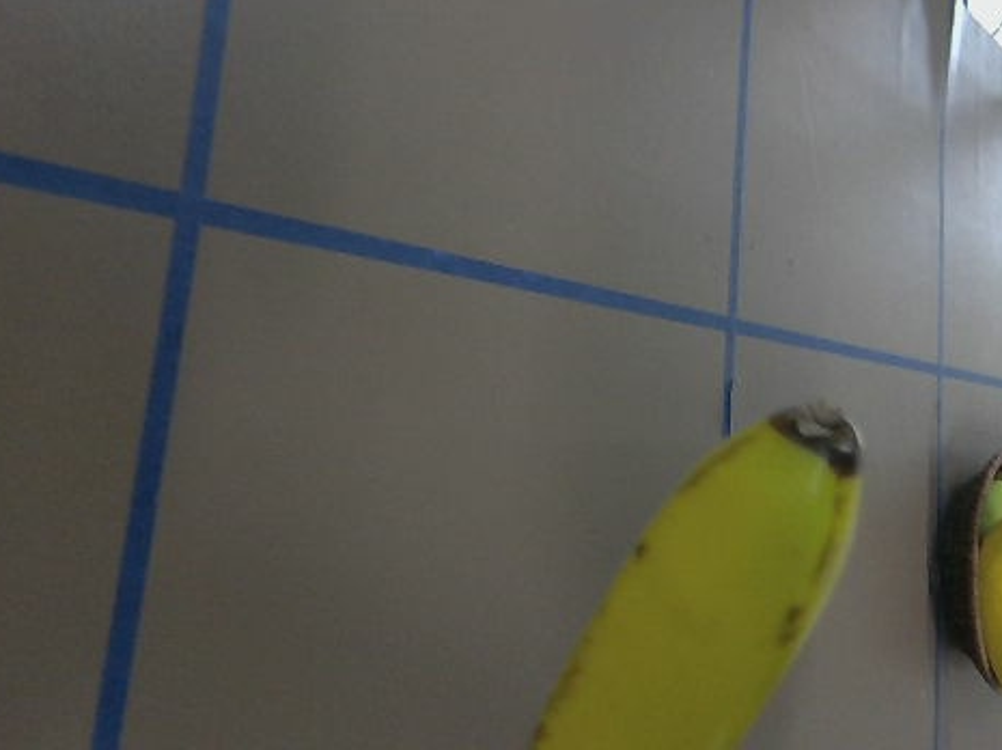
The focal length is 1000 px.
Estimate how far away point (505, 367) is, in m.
0.488
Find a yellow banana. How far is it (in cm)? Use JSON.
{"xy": [703, 621], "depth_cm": 12.6}
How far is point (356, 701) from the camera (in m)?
0.409
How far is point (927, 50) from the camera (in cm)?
96.9
